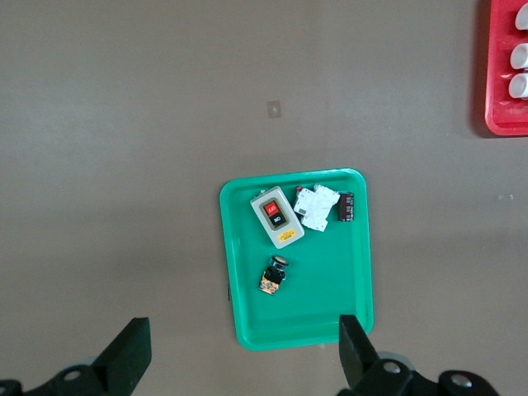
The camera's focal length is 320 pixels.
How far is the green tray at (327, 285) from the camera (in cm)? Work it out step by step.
Physical size ≈ 32.9 cm
Opposite edges: (290, 173), (309, 344)
Apparent size = √((309 - 290)² + (344 - 173)²) = 172 px
Depth = focal length · physical size / apparent size = 320 · 32.9 / 172 = 61.2 cm
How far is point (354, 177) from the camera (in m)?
0.574
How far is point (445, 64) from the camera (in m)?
0.574
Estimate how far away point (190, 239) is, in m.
0.604
